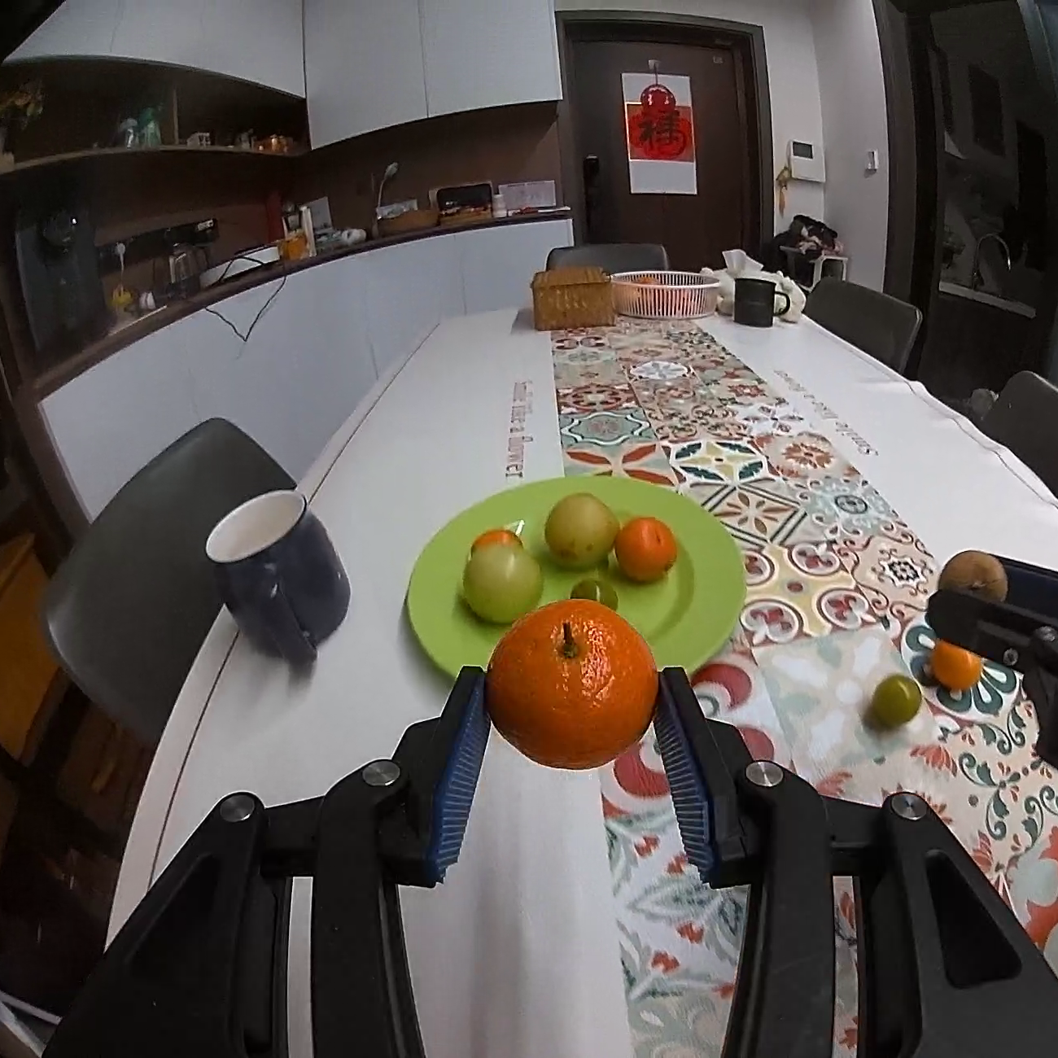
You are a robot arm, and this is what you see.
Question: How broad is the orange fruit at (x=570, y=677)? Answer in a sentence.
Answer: Side to side, the width of the orange fruit at (x=570, y=677) is about 3.7 centimetres.

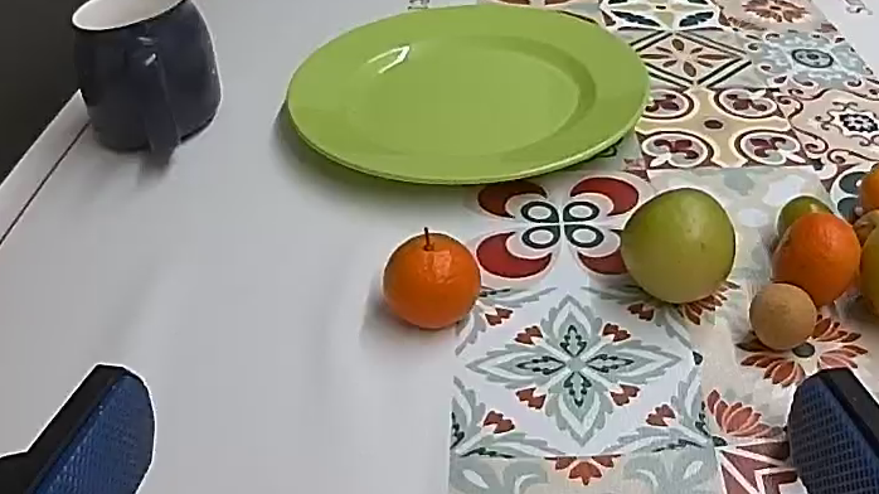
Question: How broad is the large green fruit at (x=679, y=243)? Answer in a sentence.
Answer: Side to side, the width of the large green fruit at (x=679, y=243) is about 4.8 centimetres.

